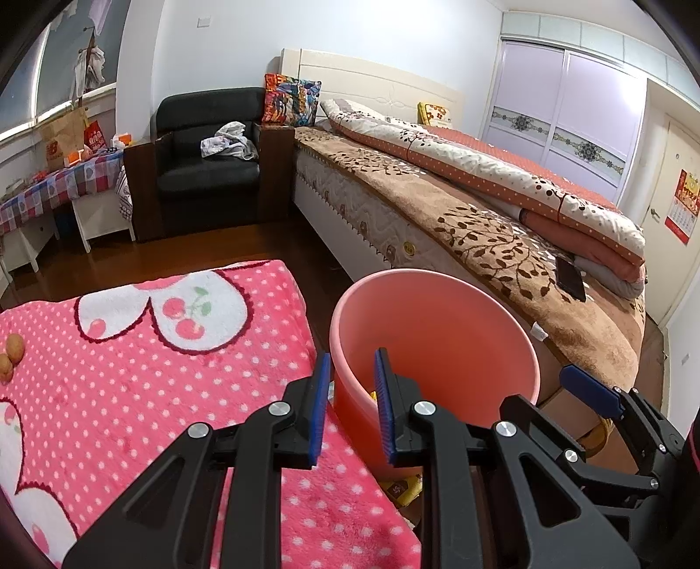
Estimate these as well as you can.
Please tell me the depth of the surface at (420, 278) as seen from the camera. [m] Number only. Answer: 0.325
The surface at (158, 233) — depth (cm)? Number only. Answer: 114.7
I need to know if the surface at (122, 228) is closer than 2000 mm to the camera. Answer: yes
